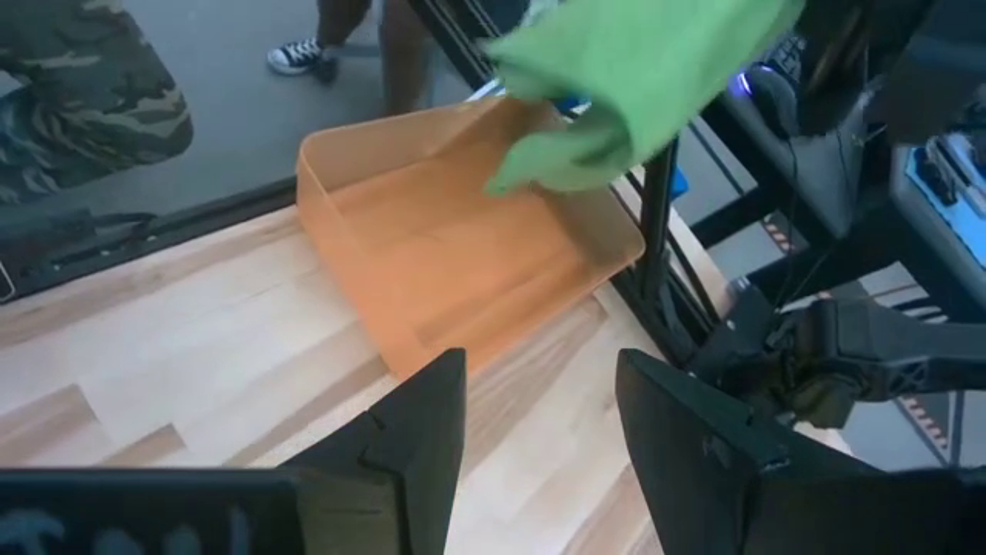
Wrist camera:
Input: left or right of the gripper, the orange tray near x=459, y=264?
Output: left
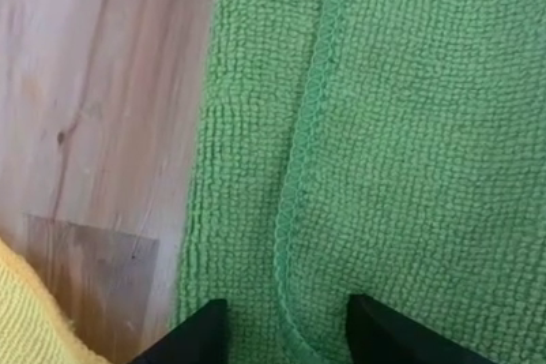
Input: left or right of the gripper, the green towel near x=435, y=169?
Output: right
